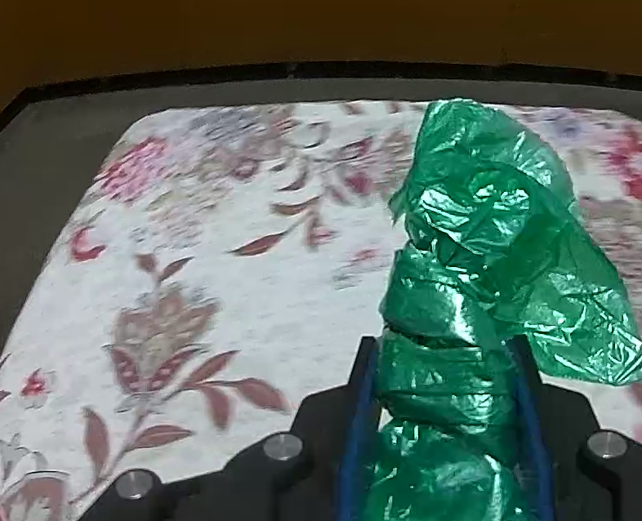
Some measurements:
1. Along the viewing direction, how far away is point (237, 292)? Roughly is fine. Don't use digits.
Three hundred twenty millimetres
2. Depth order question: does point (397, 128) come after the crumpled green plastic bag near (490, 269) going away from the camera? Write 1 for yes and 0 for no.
1
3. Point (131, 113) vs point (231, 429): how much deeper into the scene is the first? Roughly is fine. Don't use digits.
One thousand three hundred forty-eight millimetres
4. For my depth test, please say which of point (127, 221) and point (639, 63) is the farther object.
Point (639, 63)
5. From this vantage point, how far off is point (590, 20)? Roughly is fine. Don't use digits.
One thousand four hundred two millimetres
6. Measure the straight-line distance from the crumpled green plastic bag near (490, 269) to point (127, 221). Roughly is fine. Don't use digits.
Three hundred thirty-four millimetres
